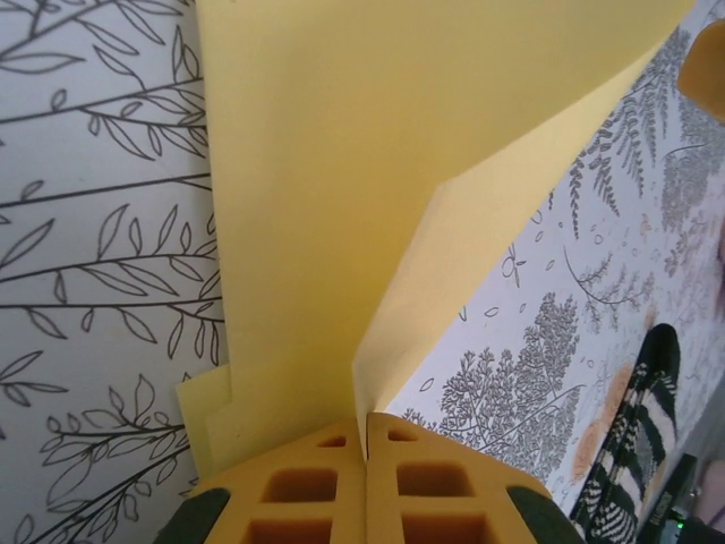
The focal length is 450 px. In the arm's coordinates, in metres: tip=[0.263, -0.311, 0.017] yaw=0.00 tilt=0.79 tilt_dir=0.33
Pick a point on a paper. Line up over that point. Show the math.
Paper: at (374, 170)
Where the gripper would land: (340, 423)
Offset right in the picture ≈ 0.001 m
Offset up in the picture ≈ 0.055 m
Picture right, in the arm's axes = (cos(yaw), sin(yaw)) = (cos(0.00), sin(0.00)) = (1.000, 0.000)
Picture up, in the arm's axes = (-sin(yaw), cos(yaw)) = (0.000, 1.000)
Move = offset right · picture right + offset up · picture up = 0.001 · (1.000, 0.000) + 0.055 · (0.000, 1.000) = (0.001, 0.055) m
New position = tip + move = (0.263, -0.311) + (0.001, 0.055) = (0.264, -0.256) m
Distance to move = √(0.001² + 0.055²) = 0.055 m
Already lined up (within 0.02 m)? 0.055 ≥ 0.02, so no
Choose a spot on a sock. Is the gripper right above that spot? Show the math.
Sock: at (634, 442)
Where the gripper would land: (340, 423)
Offset right in the picture ≈ 0.203 m
Offset up in the picture ≈ -0.093 m
Picture right, in the arm's axes = (cos(yaw), sin(yaw)) = (cos(0.00), sin(0.00)) = (1.000, 0.000)
Picture up, in the arm's axes = (-sin(yaw), cos(yaw)) = (0.000, 1.000)
Move = offset right · picture right + offset up · picture up = 0.203 · (1.000, 0.000) + (-0.093) · (0.000, 1.000) = (0.203, -0.093) m
New position = tip + move = (0.263, -0.311) + (0.203, -0.093) = (0.466, -0.404) m
Distance to move = √(0.203² + (-0.093)²) = 0.223 m
Lined up (within 0.02 m)? 0.223 ≥ 0.02, so no
